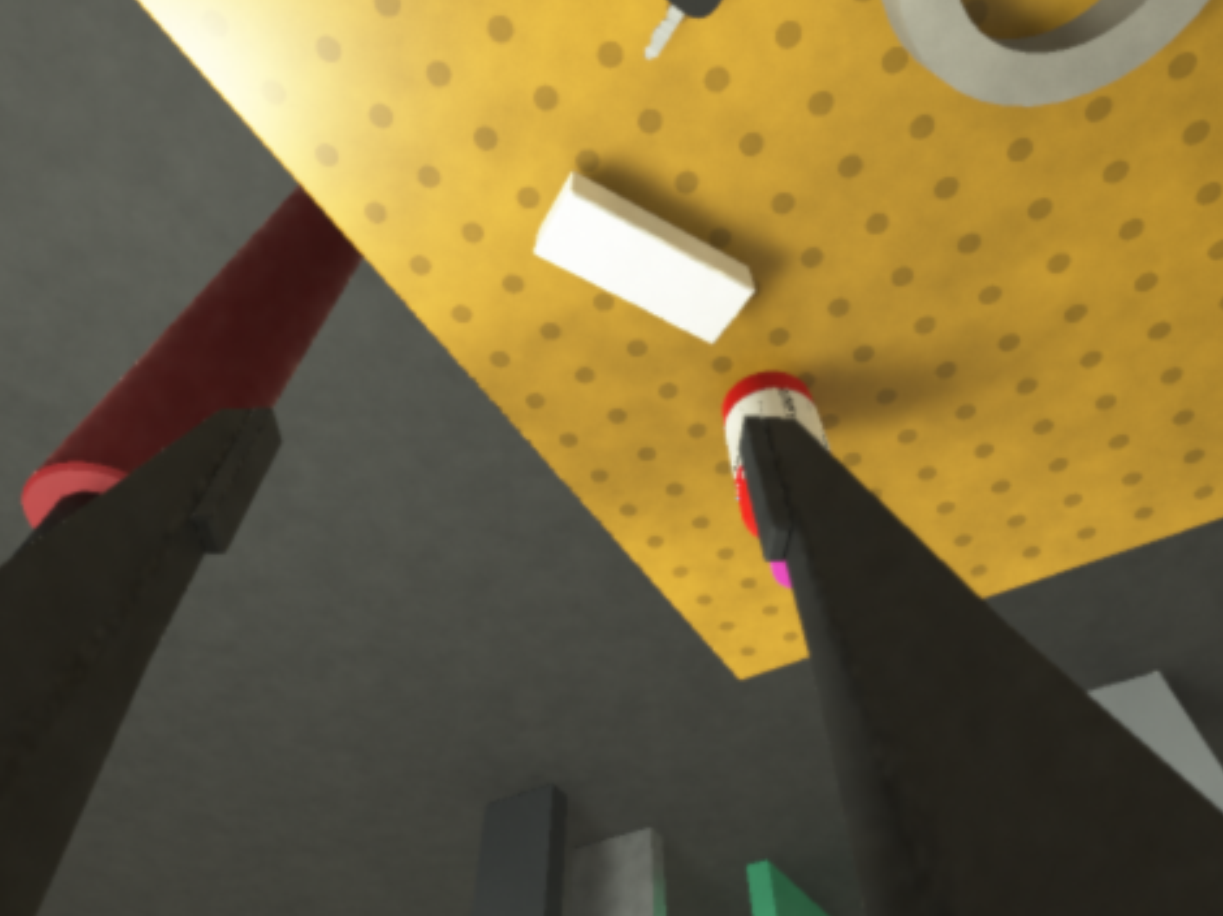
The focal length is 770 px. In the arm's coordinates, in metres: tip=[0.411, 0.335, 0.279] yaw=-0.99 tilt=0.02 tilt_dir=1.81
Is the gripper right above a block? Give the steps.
Block: pixel (644, 258)
Going straight down, the gripper lands at: (577, 46)
Gap right in the image ≈ 0.030 m
Gap up in the image ≈ -0.078 m
Image right, in the arm's axes = (cos(yaw), sin(yaw)) = (cos(-0.99), sin(-0.99)) = (0.549, -0.836)
Image up, in the arm's axes = (-sin(yaw), cos(yaw)) = (0.836, 0.549)
Move = gap right * image right + gap up * image up = 0.030 * (0.549, -0.836) + (-0.078) * (0.836, 0.549) = (-0.049, -0.068) m
New position = tip + move = (0.411, 0.335) + (-0.049, -0.068) = (0.362, 0.267) m
Distance to move = sqrt((-0.049)^2 + (-0.068)^2) = 0.084 m
Lined up (within 0.02 m)? 0.084 >= 0.02, so no
